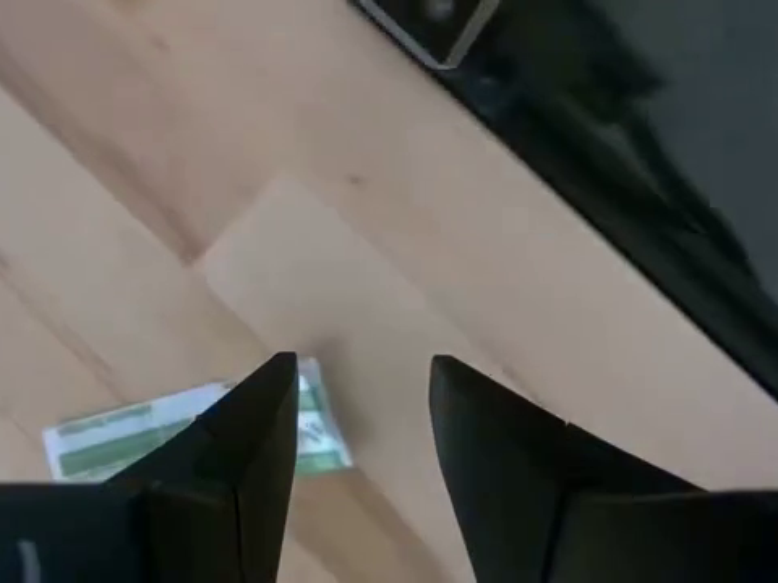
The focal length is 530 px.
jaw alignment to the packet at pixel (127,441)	left: 2.8 inches; down: 1.7 inches
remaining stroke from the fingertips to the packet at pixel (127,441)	1.6 inches
